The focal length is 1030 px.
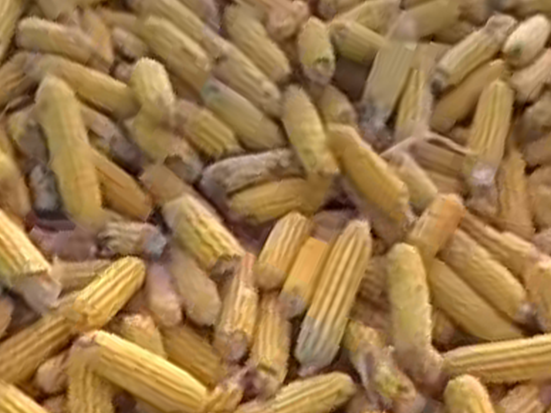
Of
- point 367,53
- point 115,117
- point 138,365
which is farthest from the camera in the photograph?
point 367,53

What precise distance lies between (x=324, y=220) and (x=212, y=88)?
0.795 feet

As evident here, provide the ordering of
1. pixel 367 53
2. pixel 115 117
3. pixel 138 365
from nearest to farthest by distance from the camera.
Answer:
pixel 138 365 → pixel 115 117 → pixel 367 53

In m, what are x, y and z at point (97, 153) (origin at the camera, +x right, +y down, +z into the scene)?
(-0.231, -0.068, 1.324)

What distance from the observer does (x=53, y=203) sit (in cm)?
128.8

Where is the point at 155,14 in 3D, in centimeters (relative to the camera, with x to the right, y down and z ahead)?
(-15.9, -25.3, 135.5)

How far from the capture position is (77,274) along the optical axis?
120.1 centimetres

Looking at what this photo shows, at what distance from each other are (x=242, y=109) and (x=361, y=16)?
24.1 centimetres

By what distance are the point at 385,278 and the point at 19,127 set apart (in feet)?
1.684

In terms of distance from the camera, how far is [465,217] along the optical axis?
1.383m

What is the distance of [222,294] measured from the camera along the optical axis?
1.276 meters

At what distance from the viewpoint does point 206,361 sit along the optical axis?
1.259 meters

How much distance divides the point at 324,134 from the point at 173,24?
24.7 cm

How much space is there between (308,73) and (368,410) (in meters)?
0.452

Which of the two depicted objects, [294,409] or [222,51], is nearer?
[294,409]

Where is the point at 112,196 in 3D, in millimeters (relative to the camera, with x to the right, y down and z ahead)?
(-212, -13, 1329)

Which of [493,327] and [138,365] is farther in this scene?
[493,327]

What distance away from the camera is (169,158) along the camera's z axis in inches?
52.91

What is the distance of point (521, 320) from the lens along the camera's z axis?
1379 millimetres

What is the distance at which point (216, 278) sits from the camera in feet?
4.194

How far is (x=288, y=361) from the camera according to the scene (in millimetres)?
1272

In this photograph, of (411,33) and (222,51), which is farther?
(411,33)

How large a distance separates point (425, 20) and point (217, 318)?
1.790 feet
